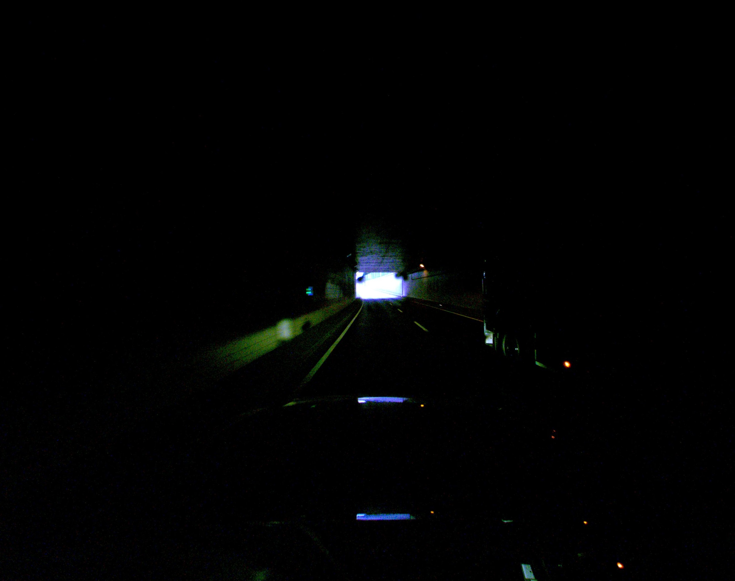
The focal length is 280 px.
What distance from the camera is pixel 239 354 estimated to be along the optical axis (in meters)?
4.98

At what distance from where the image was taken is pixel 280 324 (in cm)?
714

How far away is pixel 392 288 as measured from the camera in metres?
68.3

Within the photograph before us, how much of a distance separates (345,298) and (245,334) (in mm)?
17379

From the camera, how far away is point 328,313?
14.2m

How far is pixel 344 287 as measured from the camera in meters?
22.0

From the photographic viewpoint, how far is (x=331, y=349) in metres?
7.26

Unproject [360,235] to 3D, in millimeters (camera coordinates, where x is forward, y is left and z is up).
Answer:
(15987, 707, 3050)

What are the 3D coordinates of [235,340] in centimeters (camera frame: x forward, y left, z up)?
(483, 240, -88)

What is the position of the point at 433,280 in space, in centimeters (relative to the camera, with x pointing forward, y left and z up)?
(2935, -656, 83)

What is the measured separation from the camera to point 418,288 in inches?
1510

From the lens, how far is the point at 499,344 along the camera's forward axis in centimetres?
518

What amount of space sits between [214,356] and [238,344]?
0.77 metres

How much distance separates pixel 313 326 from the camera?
10.7 meters
